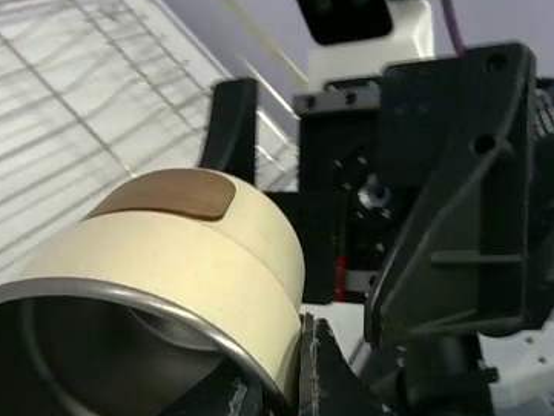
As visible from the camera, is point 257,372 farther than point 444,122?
No

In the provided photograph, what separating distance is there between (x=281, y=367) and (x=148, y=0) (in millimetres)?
704

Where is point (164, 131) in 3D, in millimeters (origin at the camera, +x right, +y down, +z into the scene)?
(-113, -77, 626)

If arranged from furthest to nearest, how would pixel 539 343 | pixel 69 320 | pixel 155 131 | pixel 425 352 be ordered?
pixel 155 131 > pixel 425 352 > pixel 539 343 > pixel 69 320

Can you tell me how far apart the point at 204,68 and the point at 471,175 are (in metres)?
0.584

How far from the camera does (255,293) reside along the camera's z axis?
11.5 cm

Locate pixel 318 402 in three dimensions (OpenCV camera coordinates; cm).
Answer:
(0.6, 2.9, 8.6)

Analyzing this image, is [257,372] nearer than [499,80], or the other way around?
[257,372]

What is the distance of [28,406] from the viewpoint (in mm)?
141

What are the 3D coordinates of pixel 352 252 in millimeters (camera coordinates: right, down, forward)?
(34, 20, 268)

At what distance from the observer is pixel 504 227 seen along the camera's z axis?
0.208 metres

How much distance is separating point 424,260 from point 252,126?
12.3 centimetres

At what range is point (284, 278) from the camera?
0.141 metres

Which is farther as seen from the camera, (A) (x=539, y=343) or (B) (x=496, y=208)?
(A) (x=539, y=343)

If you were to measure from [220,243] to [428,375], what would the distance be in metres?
0.386

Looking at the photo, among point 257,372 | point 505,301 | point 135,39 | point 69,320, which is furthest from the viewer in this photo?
point 135,39

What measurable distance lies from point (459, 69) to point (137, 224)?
6.14 inches

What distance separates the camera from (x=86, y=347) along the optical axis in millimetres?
149

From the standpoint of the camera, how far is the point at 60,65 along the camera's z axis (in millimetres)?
590

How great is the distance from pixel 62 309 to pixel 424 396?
372 millimetres

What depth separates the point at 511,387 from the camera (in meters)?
0.437

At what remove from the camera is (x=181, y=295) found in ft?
0.328

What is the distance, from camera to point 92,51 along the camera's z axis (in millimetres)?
627
